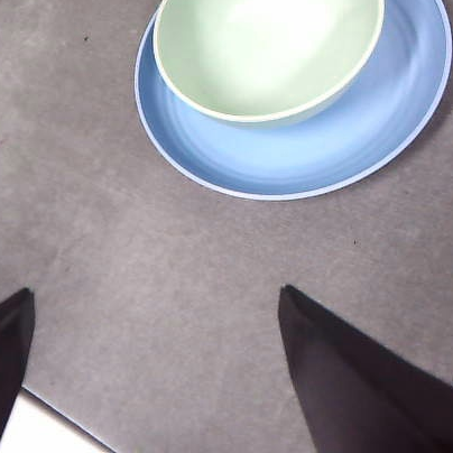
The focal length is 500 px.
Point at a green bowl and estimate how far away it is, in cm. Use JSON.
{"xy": [269, 24], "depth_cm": 37.2}
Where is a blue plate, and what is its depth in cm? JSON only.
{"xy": [308, 158], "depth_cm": 32.6}
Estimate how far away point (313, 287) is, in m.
0.303
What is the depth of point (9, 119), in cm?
42.0
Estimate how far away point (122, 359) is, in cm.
32.5
